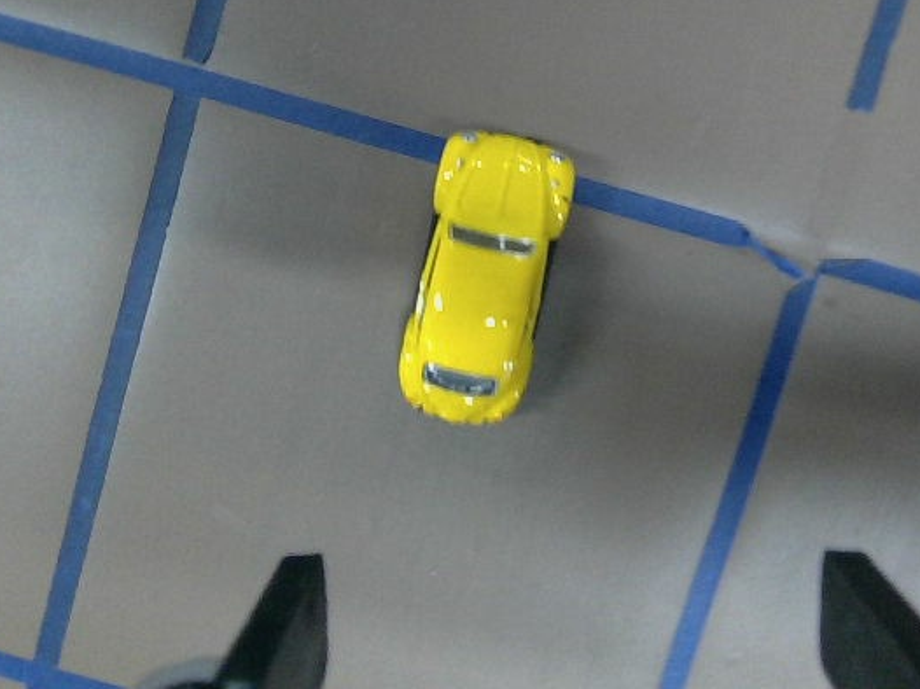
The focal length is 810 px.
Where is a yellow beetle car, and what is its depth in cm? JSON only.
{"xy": [502, 186], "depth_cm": 27.9}
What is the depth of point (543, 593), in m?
0.316
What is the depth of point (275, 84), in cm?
29.7
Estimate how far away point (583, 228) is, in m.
0.304
